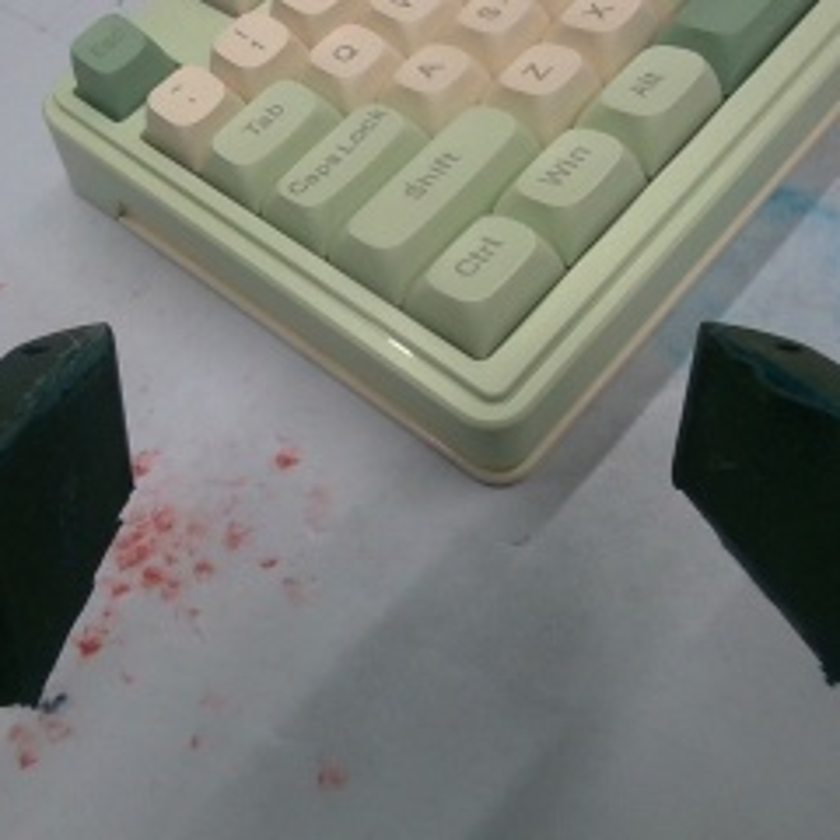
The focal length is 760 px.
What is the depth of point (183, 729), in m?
0.129
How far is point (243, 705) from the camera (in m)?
0.129
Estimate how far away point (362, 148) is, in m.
0.142
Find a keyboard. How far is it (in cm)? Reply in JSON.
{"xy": [453, 180], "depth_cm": 13.3}
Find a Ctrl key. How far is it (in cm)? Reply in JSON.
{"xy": [481, 288], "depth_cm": 12.2}
